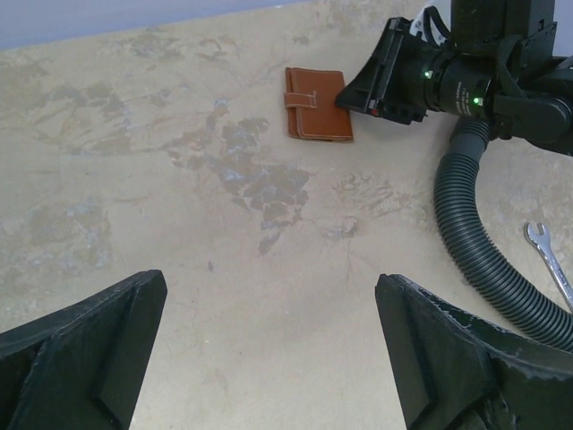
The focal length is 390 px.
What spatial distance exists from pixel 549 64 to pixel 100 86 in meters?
0.46

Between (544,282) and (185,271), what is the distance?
42.2 centimetres

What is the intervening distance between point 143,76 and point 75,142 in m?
0.12

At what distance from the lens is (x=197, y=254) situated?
0.40 meters

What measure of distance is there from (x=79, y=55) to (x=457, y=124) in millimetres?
482

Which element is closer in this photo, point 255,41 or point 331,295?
point 331,295

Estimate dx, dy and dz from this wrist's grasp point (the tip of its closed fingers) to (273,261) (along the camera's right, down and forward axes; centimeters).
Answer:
(-0.7, 2.3, 26.2)

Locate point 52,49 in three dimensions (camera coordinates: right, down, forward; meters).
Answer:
(-0.282, -0.199, 0.463)

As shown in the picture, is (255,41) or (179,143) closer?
(179,143)

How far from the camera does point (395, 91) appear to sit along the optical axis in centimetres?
40.3

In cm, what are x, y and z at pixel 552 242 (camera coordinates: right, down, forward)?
(34.1, 3.5, 48.3)

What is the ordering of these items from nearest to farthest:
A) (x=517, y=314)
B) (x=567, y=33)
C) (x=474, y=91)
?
1. (x=474, y=91)
2. (x=517, y=314)
3. (x=567, y=33)

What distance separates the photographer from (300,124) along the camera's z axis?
0.47 m

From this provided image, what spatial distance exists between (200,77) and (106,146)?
5.69 inches

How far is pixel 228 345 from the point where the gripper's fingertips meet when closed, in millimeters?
248

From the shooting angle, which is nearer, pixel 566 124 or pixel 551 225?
pixel 566 124

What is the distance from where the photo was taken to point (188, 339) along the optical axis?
1.199 feet

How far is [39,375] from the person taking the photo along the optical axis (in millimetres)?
75

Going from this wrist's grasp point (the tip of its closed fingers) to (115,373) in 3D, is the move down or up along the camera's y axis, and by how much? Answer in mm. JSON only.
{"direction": "down", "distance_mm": 19}

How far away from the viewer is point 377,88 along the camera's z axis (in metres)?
0.41

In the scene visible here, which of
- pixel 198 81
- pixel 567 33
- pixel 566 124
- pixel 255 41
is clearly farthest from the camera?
pixel 567 33

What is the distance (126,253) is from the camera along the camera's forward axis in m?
0.39

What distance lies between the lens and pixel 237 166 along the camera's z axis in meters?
0.45

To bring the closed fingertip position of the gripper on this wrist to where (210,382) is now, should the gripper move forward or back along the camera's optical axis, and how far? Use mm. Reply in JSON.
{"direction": "forward", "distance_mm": 206}

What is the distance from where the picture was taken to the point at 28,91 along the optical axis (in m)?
0.43

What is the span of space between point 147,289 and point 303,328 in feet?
0.92

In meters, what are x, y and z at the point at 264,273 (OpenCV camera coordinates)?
(-0.023, 0.061, 0.403)
